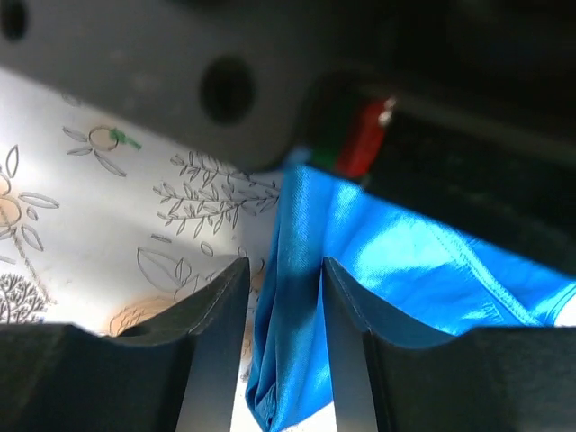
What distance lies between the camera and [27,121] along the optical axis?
106 mm

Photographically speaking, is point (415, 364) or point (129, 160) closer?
point (415, 364)

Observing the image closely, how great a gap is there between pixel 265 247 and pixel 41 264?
8.5 cm

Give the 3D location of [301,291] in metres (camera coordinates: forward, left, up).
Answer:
(0.143, -0.005, -0.029)

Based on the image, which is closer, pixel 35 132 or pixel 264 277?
pixel 35 132

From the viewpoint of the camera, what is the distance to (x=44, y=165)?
113mm

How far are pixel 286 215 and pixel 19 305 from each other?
10.6 centimetres

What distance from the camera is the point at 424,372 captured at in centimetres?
4.5

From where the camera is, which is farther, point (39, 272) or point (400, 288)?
point (400, 288)

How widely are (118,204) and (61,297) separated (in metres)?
0.045

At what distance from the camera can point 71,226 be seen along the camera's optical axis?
12.5cm

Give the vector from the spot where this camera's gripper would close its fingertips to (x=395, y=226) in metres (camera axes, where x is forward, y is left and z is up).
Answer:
(0.022, -0.053, 0.016)

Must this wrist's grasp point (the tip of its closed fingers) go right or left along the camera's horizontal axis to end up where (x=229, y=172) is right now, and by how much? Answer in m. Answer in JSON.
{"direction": "left", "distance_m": 0.021}

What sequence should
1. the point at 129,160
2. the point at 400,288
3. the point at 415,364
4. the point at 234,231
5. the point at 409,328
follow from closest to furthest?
1. the point at 415,364
2. the point at 409,328
3. the point at 129,160
4. the point at 234,231
5. the point at 400,288

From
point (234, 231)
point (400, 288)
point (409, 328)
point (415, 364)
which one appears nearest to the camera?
point (415, 364)

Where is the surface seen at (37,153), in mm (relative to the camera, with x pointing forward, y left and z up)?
(111, 80, 21)

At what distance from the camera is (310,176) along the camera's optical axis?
0.412 feet

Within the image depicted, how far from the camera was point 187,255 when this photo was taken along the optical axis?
5.75 inches

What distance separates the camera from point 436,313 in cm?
20.9

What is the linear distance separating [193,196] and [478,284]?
0.176m

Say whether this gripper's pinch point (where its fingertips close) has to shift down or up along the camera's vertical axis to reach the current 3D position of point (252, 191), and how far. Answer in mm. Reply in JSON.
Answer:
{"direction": "up", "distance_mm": 31}

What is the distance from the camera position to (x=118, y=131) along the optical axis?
0.116 m

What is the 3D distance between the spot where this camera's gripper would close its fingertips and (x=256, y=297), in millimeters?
30

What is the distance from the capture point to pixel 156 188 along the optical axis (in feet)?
0.422

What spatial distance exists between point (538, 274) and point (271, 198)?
20.5cm

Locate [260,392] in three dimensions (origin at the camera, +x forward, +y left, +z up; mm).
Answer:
(169, 13, -83)

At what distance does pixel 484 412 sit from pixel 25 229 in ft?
0.460
